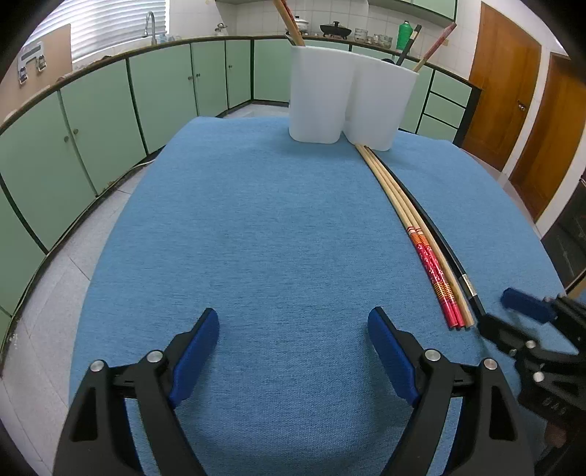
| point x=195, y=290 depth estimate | 128 millimetres |
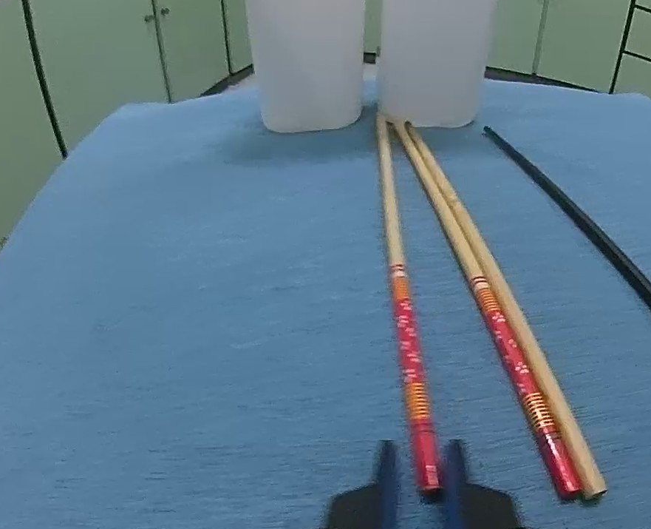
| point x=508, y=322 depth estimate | 148 millimetres |
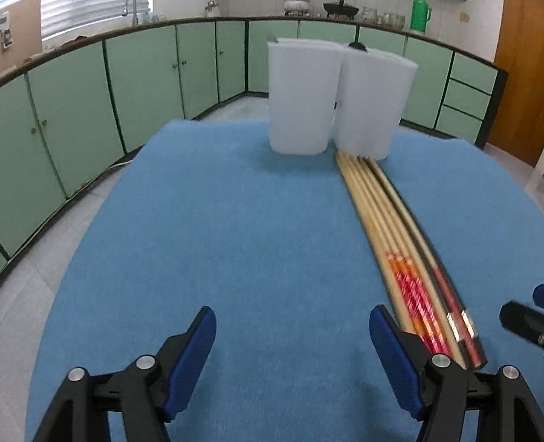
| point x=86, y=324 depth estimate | 133 millimetres |
